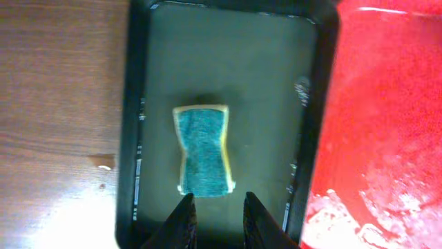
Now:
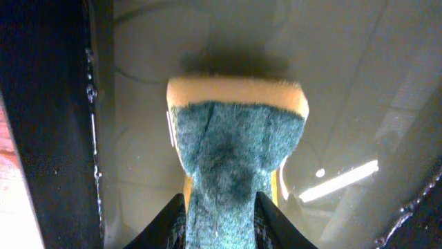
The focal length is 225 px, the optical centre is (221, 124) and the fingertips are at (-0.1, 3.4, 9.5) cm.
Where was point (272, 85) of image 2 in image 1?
[211, 104]
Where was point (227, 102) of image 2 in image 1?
[196, 109]
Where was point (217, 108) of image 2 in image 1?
[193, 111]
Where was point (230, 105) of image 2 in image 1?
[197, 109]
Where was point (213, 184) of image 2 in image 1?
[194, 147]
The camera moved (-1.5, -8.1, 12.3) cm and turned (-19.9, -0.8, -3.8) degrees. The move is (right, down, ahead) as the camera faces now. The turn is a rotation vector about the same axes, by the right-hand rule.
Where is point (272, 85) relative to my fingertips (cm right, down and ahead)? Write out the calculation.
Match in image 1: (211, 104)
Lens distortion: small
Without the rotation = (211, 104) rotated by (19.9, 0.8, 3.8) degrees = (218, 19)
Shift in y = 19 − 85 = -66 px
Pixels from centre = 19 − 124 = -105 px
Depth = (focal length × move down − pixels from centre × move ahead) ÷ shift = (225 × (-8.1) − (-105) × 12.3) ÷ (-66) = (-1822.5 − (-1291.5)) ÷ (-66) = -531 ÷ (-66) = 8.0 cm
Right of the camera = (x − centre x) × depth ÷ focal length = (272 − 221) × 8.0 ÷ 225 = 1.8 cm
Down from the camera = (y − centre y) × depth ÷ focal length = (85 − 124) × 8.0 ÷ 225 = -1.4 cm
From the fingertips = (right, down, depth) − fingertips = (1.8, -1.4, 8.0) − (-0.1, 3.4, 9.5) = (1.9, -4.8, -1.5) cm
Between the fingers? no
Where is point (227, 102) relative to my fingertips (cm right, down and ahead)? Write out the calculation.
Match in image 1: (196, 109)
Lens distortion: small
Without the rotation = (196, 109) rotated by (19.9, 0.8, 3.8) degrees = (201, 24)
Shift in y = 24 − 102 = -78 px
Pixels from centre = 24 − 124 = -100 px
Depth = (focal length × move down − pixels from centre × move ahead) ÷ shift = (225 × (-8.1) − (-100) × 12.3) ÷ (-78) = (-1822.5 − (-1230)) ÷ (-78) = -592.5 ÷ (-78) = 7.6 cm
Right of the camera = (x − centre x) × depth ÷ focal length = (227 − 221) × 7.6 ÷ 225 = 0.2 cm
Down from the camera = (y − centre y) × depth ÷ focal length = (102 − 124) × 7.6 ÷ 225 = -0.7 cm
From the fingertips = (right, down, depth) − fingertips = (0.2, -0.7, 7.6) − (-0.1, 3.4, 9.5) = (0.3, -4.1, -1.9) cm
Between the fingers? no
